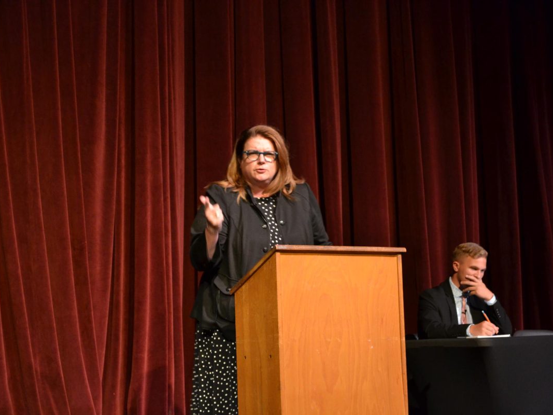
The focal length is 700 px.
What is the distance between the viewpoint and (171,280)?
364 centimetres

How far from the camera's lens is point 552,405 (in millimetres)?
2620

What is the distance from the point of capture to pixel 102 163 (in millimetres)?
3615

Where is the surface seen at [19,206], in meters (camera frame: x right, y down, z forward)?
(-1.23, -0.01, 3.38)

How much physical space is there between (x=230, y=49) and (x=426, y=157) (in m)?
1.43

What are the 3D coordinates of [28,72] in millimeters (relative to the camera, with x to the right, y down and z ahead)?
(-1218, -660, 3464)

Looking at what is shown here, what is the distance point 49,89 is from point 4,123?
0.92ft

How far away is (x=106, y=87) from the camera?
12.1ft

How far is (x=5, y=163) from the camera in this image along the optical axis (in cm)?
334

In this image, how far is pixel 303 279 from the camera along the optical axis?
6.09 feet

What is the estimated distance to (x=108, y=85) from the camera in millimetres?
3685

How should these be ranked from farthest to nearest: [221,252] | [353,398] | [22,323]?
[22,323]
[221,252]
[353,398]

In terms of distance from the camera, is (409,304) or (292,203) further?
(409,304)

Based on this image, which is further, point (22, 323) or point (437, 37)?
point (437, 37)

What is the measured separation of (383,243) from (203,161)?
1.17 meters

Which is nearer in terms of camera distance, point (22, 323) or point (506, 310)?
point (22, 323)

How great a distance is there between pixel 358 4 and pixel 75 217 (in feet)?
7.14

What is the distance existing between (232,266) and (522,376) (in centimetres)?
115

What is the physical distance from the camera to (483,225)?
475cm

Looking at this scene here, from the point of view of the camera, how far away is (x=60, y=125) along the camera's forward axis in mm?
3493

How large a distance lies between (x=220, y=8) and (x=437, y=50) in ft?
5.00

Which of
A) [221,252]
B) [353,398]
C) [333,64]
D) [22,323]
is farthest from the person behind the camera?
[333,64]

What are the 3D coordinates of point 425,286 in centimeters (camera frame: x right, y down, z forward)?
(91, 48, 427)
